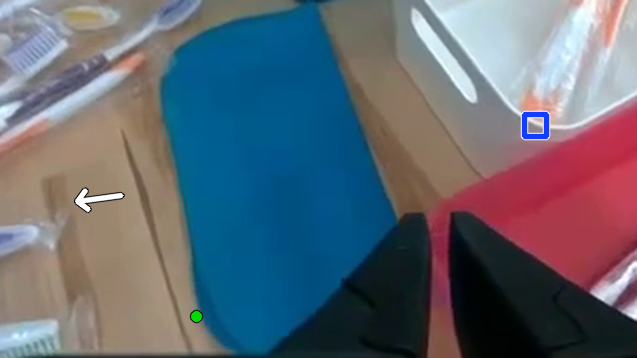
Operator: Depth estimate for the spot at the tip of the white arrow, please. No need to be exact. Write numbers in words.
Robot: thirty centimetres
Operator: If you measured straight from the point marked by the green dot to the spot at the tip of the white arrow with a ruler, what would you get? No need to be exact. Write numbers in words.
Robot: nine centimetres
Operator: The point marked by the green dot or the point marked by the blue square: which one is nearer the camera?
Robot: the point marked by the blue square
